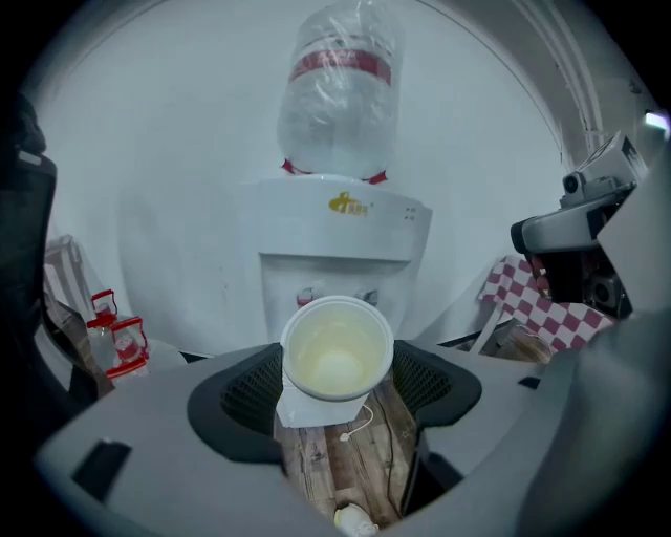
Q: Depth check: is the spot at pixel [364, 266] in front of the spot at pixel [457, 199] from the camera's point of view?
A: yep
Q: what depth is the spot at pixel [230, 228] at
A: approx. 38.4 cm
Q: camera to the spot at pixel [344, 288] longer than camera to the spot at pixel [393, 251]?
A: yep
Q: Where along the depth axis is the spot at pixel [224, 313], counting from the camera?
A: approx. 48.3 cm
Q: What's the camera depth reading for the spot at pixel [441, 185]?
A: approx. 44.3 cm
